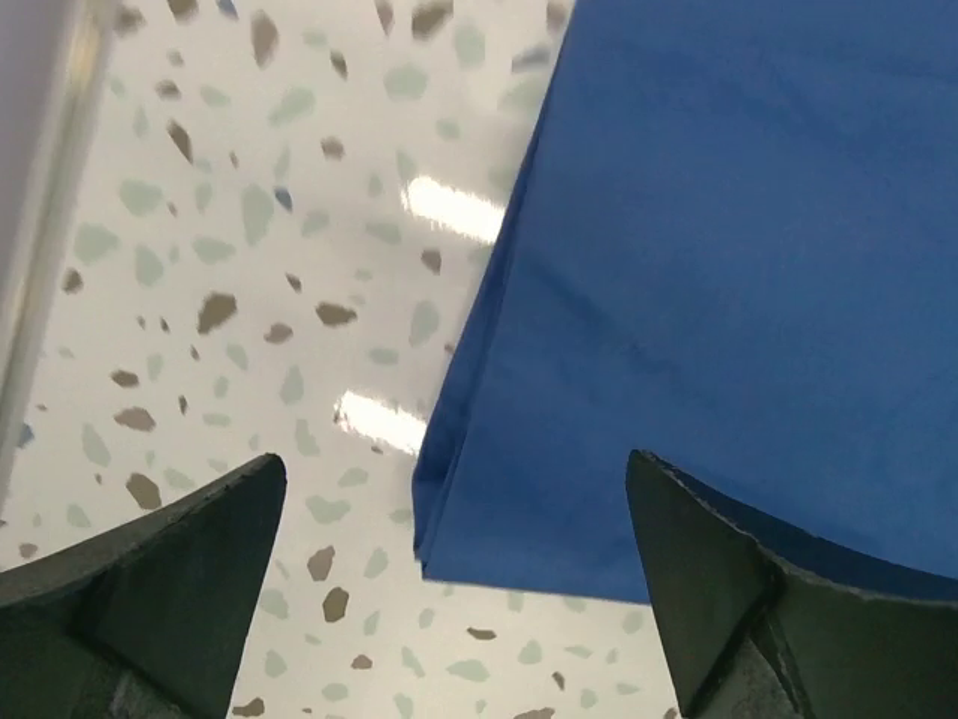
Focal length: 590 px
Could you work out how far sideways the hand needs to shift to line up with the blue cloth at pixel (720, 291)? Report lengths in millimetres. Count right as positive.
+107
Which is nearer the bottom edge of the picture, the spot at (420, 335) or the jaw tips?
the jaw tips
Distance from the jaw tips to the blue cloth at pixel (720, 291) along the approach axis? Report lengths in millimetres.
106
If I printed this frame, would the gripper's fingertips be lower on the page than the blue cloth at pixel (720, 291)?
yes
